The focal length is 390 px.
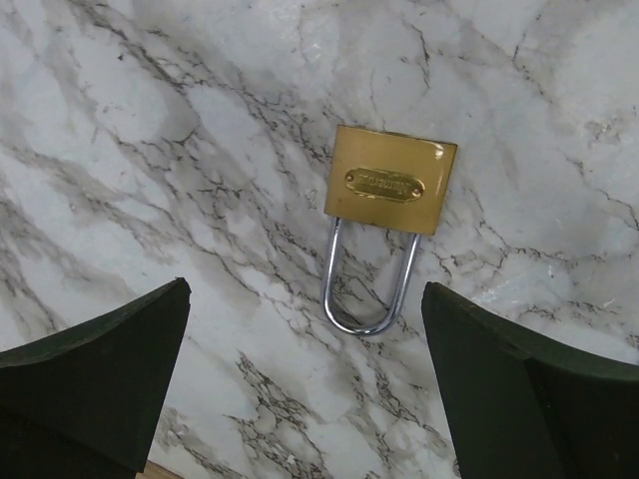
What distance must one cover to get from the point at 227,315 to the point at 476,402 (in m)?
0.18

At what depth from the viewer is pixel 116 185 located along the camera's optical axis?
0.24 m

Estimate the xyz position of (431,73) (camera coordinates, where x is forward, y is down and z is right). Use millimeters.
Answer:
(182, -80, 51)

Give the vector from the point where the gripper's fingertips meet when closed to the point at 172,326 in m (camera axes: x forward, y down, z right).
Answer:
(-0.015, 0.010, -0.045)

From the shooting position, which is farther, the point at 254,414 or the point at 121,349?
the point at 254,414

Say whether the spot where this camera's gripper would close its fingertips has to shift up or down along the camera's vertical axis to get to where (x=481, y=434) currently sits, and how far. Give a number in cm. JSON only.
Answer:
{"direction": "down", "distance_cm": 2.9}

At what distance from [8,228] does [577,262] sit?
35.1 cm

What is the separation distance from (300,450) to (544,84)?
0.27 meters

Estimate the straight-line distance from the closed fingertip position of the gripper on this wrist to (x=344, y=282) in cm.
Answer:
7.9

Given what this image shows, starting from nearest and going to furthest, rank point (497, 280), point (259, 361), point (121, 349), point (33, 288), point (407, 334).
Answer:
point (121, 349), point (497, 280), point (407, 334), point (259, 361), point (33, 288)

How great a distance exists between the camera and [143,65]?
0.684 feet

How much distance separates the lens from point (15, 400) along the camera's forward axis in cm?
6.6

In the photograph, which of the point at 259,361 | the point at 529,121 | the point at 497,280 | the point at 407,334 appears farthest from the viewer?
the point at 259,361

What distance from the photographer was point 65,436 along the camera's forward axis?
7.9 centimetres

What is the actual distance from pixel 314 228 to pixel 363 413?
12.8cm

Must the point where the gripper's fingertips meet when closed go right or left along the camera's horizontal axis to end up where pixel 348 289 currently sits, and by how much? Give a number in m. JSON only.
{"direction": "right", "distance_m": 0.022}

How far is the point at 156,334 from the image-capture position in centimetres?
12.1

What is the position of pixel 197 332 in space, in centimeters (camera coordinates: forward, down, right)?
(26.0, 5.9, -8.3)

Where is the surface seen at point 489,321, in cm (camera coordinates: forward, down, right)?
(10.2, 2.0, 4.4)

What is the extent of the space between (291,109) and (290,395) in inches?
7.13

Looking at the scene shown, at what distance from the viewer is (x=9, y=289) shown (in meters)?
0.28

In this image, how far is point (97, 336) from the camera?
9.2 cm

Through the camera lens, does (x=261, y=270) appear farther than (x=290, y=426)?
No

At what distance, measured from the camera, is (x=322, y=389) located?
254mm

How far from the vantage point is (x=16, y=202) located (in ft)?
0.84

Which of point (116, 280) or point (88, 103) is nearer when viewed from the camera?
point (88, 103)

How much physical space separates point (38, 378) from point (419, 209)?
0.16 meters
